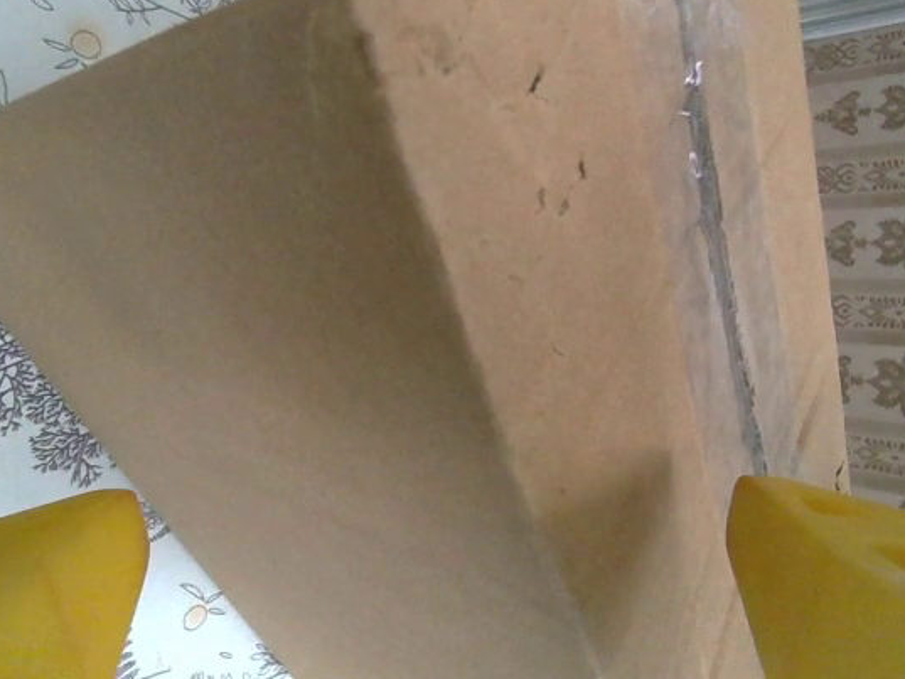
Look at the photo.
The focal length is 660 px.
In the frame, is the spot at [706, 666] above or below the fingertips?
Below
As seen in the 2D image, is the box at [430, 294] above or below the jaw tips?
Above
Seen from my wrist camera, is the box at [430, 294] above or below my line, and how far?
Up by 4.3 cm
